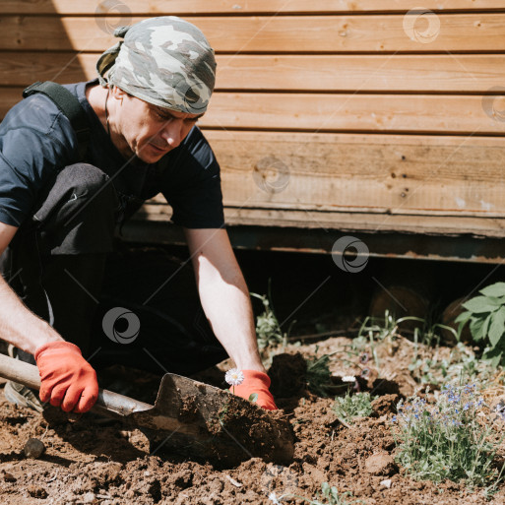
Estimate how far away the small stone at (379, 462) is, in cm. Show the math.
Edge pixels: (365, 467), (397, 467)
Physical size ≈ 11.5 cm
Apparent size = 397 - 365 = 32 px
Focal length ≈ 690 px
Distance = focal length * physical size / apparent size = 690 * 11.5 / 32 = 248.0 cm
